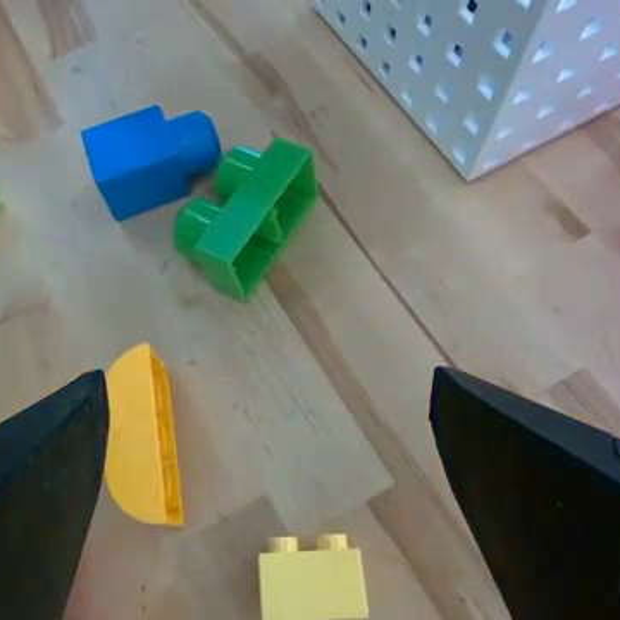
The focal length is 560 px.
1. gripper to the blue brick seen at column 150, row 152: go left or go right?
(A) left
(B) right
(A) left
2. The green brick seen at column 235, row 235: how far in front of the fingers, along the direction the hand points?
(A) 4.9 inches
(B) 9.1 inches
(A) 4.9 inches
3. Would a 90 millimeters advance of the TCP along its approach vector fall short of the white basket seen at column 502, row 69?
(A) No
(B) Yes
(B) Yes
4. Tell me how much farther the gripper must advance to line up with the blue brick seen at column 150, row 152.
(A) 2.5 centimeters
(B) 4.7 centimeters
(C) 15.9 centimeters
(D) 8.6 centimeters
(C) 15.9 centimeters
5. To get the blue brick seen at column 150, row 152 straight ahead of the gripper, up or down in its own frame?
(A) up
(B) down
(A) up
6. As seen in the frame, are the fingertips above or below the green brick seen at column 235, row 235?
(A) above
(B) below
(B) below
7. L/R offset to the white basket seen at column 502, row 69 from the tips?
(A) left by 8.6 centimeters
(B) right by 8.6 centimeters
(B) right by 8.6 centimeters
